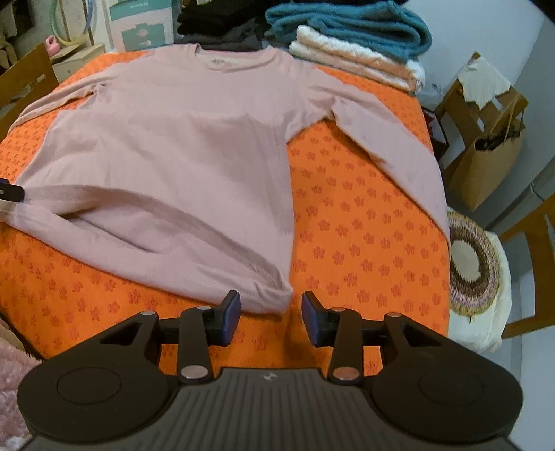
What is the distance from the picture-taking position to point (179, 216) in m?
0.208

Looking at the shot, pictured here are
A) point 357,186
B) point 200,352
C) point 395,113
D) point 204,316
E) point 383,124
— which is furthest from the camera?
point 395,113

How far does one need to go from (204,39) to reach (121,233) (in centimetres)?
47.4

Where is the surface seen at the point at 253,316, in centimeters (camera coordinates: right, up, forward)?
(-1.5, -6.2, 19.1)

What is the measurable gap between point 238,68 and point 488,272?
0.881 metres

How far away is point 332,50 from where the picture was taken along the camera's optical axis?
0.391 metres

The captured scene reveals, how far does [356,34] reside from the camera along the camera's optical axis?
1.171ft

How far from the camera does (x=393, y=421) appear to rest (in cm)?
3.8

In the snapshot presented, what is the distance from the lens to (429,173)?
28.5 centimetres

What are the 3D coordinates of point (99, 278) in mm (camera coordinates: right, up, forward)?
(-153, -37, 189)

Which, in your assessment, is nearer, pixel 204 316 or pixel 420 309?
pixel 204 316

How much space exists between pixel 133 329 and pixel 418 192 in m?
0.300

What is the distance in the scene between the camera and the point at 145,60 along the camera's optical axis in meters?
0.389

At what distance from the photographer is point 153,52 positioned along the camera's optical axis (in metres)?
0.411

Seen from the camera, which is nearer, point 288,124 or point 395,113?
point 288,124

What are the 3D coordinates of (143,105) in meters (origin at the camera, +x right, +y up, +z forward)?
(-0.190, 0.192, 0.312)

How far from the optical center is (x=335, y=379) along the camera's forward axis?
0.177 feet

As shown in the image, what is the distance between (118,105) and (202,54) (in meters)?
0.220

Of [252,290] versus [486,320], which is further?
[486,320]

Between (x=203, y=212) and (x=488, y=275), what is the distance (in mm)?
848

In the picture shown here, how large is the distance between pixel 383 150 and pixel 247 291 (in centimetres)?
23.6

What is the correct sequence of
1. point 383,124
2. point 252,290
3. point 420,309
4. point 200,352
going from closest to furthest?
point 200,352, point 252,290, point 420,309, point 383,124

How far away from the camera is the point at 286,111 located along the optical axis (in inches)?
11.89
